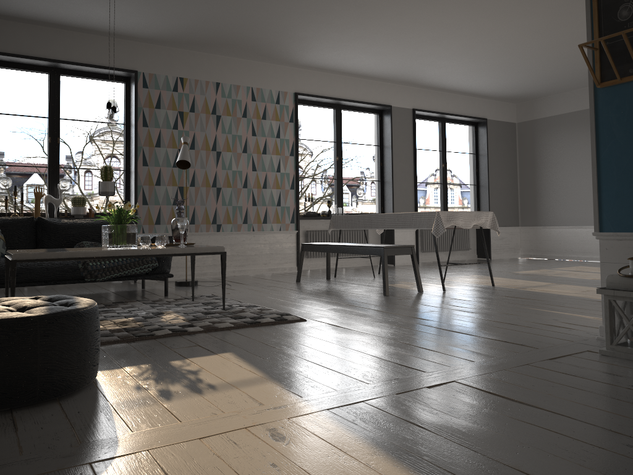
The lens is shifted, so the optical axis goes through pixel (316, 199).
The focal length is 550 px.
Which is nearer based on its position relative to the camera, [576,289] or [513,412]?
[513,412]

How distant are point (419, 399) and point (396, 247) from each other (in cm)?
322

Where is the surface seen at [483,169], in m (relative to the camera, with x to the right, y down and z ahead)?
(3.13, -0.58, 10.23)

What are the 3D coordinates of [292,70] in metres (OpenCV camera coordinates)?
(-0.36, -1.91, 8.05)

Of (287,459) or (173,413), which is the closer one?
(287,459)

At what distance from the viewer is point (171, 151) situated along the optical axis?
277 inches

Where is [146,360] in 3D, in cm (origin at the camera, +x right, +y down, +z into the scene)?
(-84, 79, 269)

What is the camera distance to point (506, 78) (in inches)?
347

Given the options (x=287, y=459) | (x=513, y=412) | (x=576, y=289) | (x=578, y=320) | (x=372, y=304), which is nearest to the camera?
(x=287, y=459)

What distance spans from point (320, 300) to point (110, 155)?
113 ft

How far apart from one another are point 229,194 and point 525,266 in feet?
14.9

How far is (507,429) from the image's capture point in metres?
1.73

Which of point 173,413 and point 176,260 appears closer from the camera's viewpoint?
point 173,413

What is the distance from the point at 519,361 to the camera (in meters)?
2.58

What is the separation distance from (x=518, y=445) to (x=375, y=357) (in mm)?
1136

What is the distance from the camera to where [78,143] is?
116 ft

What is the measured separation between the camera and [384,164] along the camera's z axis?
9.09 meters

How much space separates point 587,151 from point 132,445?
955 centimetres

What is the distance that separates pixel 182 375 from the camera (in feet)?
7.92

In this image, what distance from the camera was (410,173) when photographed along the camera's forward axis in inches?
361

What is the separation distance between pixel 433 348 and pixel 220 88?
5.46 meters

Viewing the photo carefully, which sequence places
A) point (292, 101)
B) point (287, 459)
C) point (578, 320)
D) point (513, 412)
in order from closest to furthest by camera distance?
1. point (287, 459)
2. point (513, 412)
3. point (578, 320)
4. point (292, 101)

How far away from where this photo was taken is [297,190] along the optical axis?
26.2 ft
